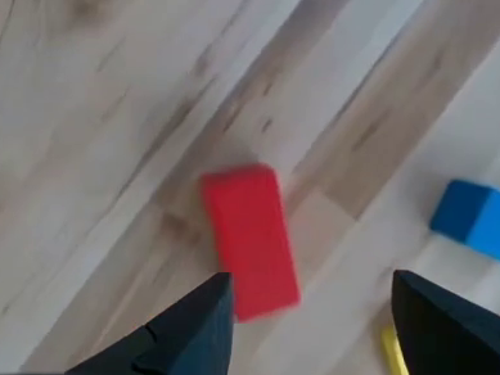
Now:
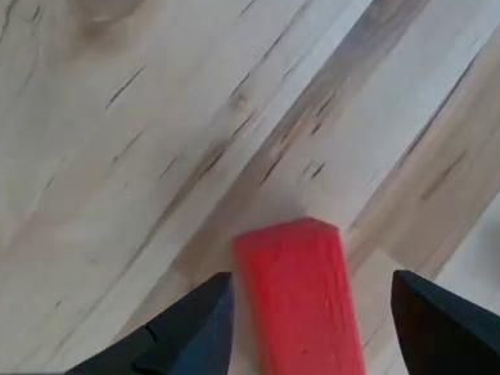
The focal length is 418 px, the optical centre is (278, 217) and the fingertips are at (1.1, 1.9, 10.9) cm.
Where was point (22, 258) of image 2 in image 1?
[34, 192]
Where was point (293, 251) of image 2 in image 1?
[247, 190]
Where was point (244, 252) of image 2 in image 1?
[208, 191]
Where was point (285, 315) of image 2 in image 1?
[237, 236]
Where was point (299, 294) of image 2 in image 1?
[250, 224]
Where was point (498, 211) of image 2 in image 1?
[415, 160]
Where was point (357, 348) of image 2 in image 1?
[291, 263]
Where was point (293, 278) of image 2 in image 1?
[245, 211]
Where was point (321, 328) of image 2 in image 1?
[266, 249]
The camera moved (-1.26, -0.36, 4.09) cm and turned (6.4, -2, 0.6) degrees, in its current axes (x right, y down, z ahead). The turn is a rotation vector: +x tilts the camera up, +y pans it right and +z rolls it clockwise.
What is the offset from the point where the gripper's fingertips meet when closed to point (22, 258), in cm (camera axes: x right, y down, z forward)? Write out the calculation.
In image 1: (34, 192)
Lens distortion: small
Corrected for the turn = (34, 192) rotated by (-6.4, 2, -0.6) degrees = (53, 241)
Parallax in x = 53 - 22 = 31 px
Pixels from centre = 53 - 278 = -225 px
Depth = (focal length * move right - pixels from centre * move ahead) / parallax = (418 * (-1.26) - (-225) * 4.09) / 31 = (-526.68 - (-920.25)) / 31 = 393.57 / 31 = 12.7 cm
Right of the camera = (x - centre x) * depth / focal length = (22 - 278) * 12.7 / 418 = -7.8 cm
Down from the camera = (y - centre y) * depth / focal length = (258 - 217) * 12.7 / 418 = 1.2 cm
From the fingertips = (right, down, depth) - fingertips = (-7.8, 1.2, 12.7) - (1.1, 1.9, 10.9) = (-8.9, -0.7, 1.8) cm
Would the fingertips close on that exact spot? no
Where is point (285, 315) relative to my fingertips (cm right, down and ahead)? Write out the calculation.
In image 1: (237, 236)
Lens distortion: small
Corrected for the turn = (237, 236) rotated by (-6.4, 2, -0.6) degrees = (252, 283)
Parallax in x = 252 - 285 = -33 px
Pixels from centre = 252 - 278 = -26 px
Depth = (focal length * move right - pixels from centre * move ahead) / parallax = (418 * (-1.26) - (-26) * 4.09) / (-33) = (-526.68 - (-106.34)) / (-33) = -420.34 / (-33) = 12.7 cm
Right of the camera = (x - centre x) * depth / focal length = (285 - 278) * 12.7 / 418 = 0.2 cm
Down from the camera = (y - centre y) * depth / focal length = (315 - 217) * 12.7 / 418 = 3.0 cm
From the fingertips = (right, down, depth) - fingertips = (0.2, 3.0, 12.7) - (1.1, 1.9, 10.9) = (-0.9, 1.1, 1.8) cm
Would the fingertips close on that exact spot? maybe
